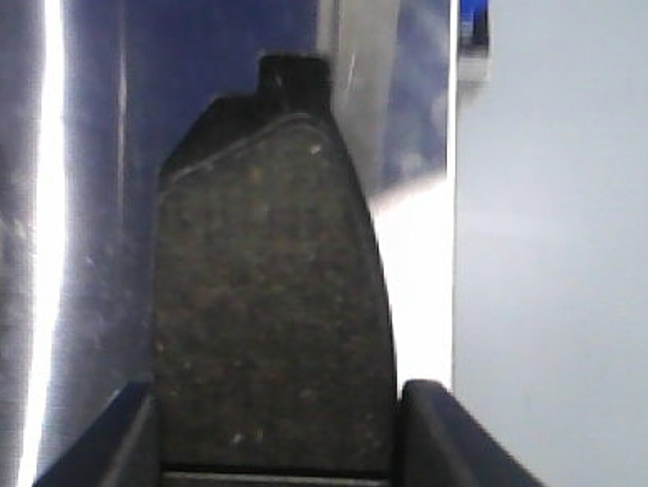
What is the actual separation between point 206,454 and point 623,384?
3.478 ft

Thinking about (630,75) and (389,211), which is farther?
(630,75)

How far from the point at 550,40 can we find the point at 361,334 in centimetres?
101.5

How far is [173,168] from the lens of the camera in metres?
0.116

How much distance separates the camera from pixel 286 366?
0.377ft

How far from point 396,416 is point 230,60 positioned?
0.772ft

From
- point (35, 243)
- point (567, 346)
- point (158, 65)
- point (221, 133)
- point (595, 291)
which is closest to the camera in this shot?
point (221, 133)

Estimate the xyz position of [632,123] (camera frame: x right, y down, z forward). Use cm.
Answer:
(42.1, -16.4, 116.2)

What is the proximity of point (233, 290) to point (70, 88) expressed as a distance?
23.1 centimetres

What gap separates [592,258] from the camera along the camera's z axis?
1.103 meters

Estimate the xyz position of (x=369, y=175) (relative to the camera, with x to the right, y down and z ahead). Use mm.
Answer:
(17, -26, 311)

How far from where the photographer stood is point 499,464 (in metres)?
0.094

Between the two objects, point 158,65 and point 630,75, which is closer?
point 158,65

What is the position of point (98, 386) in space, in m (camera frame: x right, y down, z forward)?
(-0.079, 0.050, 0.286)

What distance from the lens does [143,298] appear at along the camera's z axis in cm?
29.6

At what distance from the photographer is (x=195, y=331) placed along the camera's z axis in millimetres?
115

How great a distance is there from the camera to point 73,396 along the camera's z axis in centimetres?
28.5

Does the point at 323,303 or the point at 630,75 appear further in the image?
the point at 630,75

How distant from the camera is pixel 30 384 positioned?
11.24 inches

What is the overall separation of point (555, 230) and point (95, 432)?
961 mm

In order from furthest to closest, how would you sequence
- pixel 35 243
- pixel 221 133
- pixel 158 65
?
1. pixel 158 65
2. pixel 35 243
3. pixel 221 133

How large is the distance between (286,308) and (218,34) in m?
0.235

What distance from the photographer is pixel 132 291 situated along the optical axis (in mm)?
296
